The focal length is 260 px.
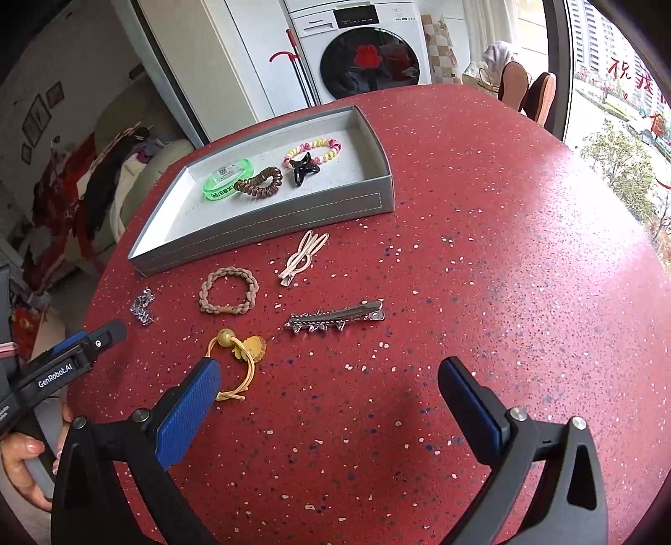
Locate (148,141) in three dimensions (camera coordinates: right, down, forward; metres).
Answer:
(-0.908, -0.732, 0.910)

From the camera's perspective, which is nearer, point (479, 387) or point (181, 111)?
point (479, 387)

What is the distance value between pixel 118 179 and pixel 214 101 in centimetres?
56.9

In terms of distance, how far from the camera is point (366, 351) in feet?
0.489

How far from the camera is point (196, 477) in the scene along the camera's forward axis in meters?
0.123

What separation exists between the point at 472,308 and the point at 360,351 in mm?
76

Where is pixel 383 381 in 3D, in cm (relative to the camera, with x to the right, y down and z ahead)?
(3.1, 5.4, 13.6)

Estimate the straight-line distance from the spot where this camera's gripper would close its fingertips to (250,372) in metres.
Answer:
0.057

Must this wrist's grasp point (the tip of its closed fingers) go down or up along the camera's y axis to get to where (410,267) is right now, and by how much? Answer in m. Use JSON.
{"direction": "up", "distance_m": 0.050}

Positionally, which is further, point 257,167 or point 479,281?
point 257,167

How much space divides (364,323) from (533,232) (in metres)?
0.160

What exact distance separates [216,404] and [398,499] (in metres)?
0.130

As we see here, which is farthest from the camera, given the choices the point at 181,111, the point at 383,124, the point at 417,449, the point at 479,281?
the point at 181,111

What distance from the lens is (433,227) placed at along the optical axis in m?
0.188

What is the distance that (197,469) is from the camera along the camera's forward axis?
12.6 centimetres

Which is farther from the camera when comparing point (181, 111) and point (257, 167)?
point (181, 111)

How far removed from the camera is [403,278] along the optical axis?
17.0cm

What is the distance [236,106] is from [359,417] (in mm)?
1201

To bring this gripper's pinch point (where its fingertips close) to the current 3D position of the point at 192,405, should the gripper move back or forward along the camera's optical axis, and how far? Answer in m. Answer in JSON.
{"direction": "back", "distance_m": 0.048}

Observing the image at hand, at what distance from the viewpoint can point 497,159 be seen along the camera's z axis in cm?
21.8

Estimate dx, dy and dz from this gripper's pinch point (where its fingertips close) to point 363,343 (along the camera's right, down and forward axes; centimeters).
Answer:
(2.0, -0.2, 2.3)

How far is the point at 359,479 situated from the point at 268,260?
177mm

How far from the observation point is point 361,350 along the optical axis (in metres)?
0.151

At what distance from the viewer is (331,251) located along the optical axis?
0.657 feet

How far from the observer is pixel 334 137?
31.5 cm

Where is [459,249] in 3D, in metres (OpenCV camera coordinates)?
(0.095, -0.027, 0.171)

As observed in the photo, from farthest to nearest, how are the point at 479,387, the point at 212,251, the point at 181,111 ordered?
1. the point at 181,111
2. the point at 212,251
3. the point at 479,387
